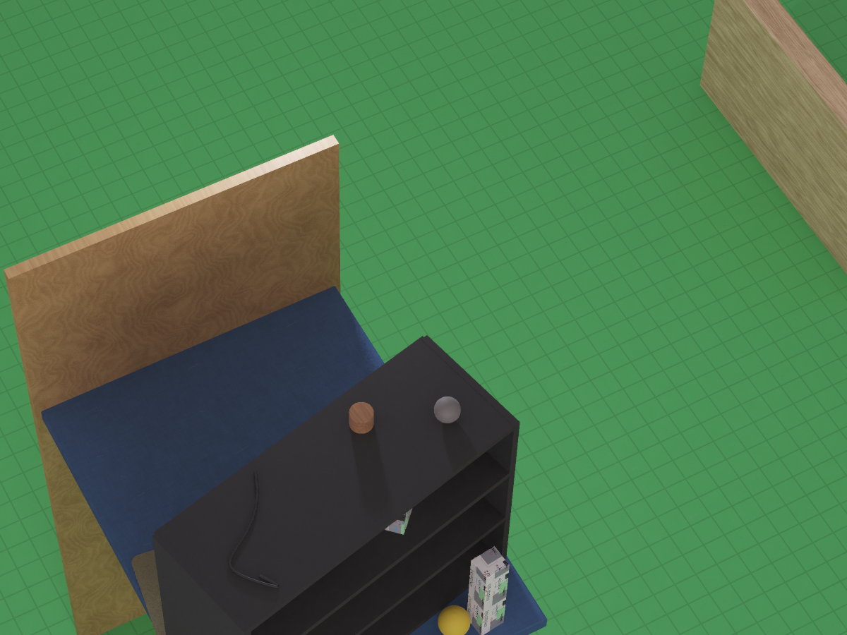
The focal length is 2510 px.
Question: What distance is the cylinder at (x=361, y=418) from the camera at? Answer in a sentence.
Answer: The z-distance from the camera to the cylinder at (x=361, y=418) is 3.69 m.

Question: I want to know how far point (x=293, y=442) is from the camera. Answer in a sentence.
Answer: Judging by eye, point (x=293, y=442) is 3.71 m from the camera.

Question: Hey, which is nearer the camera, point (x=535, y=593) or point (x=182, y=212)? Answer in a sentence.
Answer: In this photo, of point (x=535, y=593) and point (x=182, y=212), the one closer to the camera is point (x=182, y=212).

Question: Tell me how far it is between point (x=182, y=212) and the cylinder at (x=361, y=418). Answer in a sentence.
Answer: The actual distance between point (x=182, y=212) and the cylinder at (x=361, y=418) is close to 0.52 m.

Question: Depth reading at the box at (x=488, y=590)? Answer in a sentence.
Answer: The camera sees the box at (x=488, y=590) at a depth of 3.88 m.

